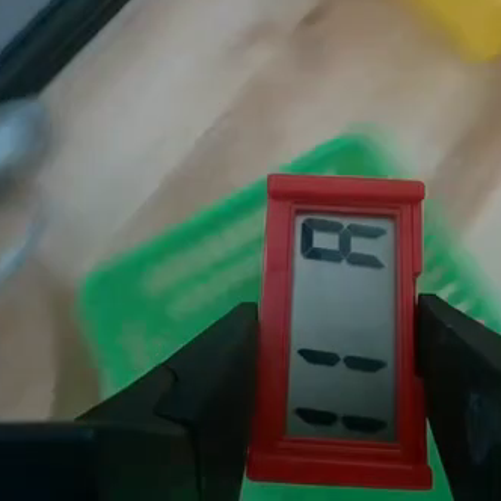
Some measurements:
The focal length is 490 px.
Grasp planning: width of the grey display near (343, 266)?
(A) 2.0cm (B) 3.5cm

(A) 2.0cm

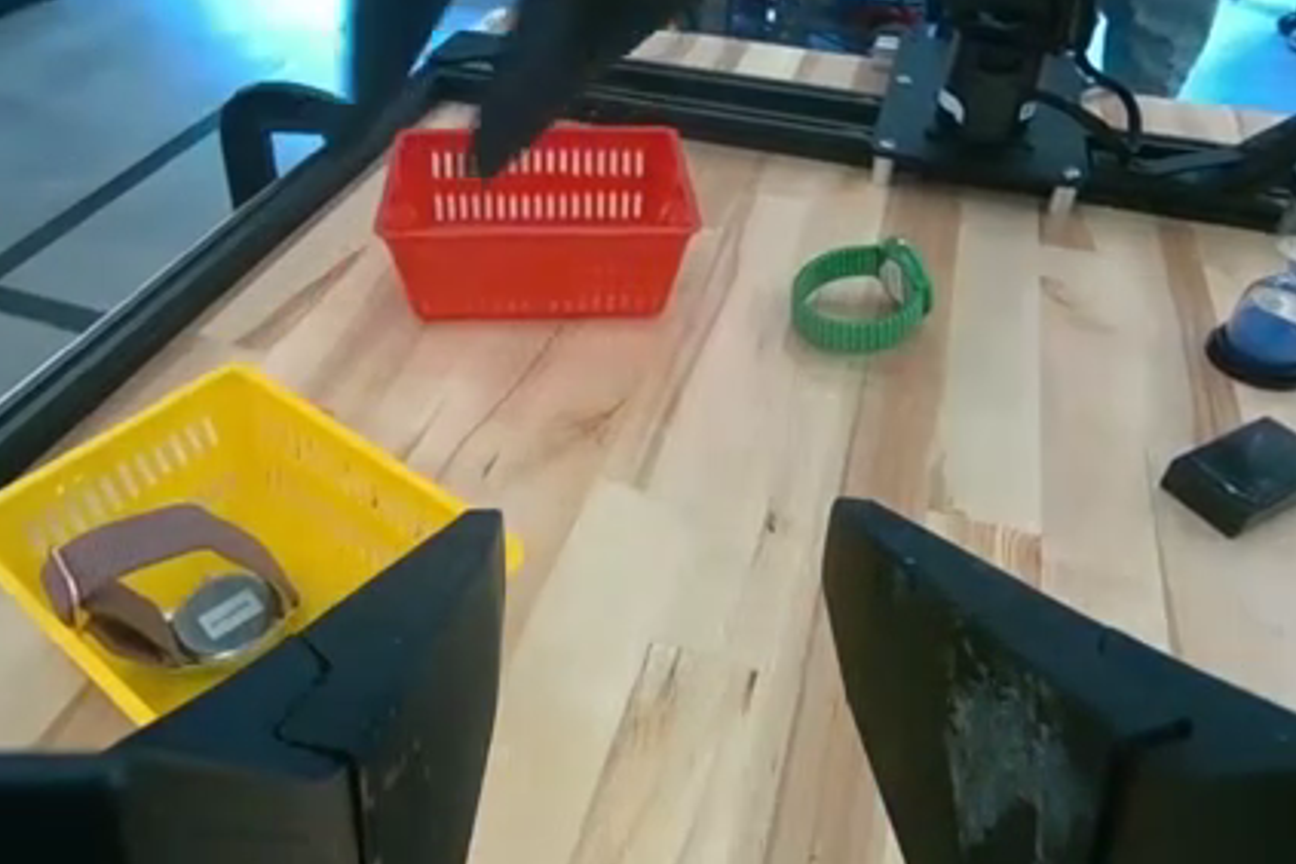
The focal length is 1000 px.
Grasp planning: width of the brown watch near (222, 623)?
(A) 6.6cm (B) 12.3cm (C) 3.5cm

(A) 6.6cm

